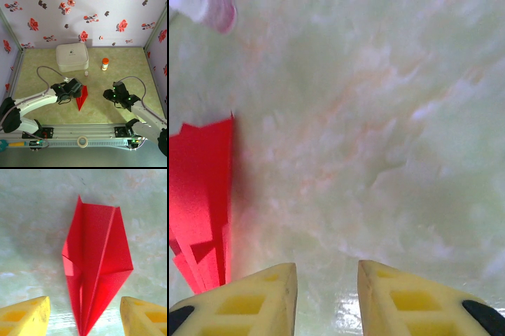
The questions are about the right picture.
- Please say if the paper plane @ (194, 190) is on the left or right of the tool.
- Left
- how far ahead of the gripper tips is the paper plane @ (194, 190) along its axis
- 11.9 cm
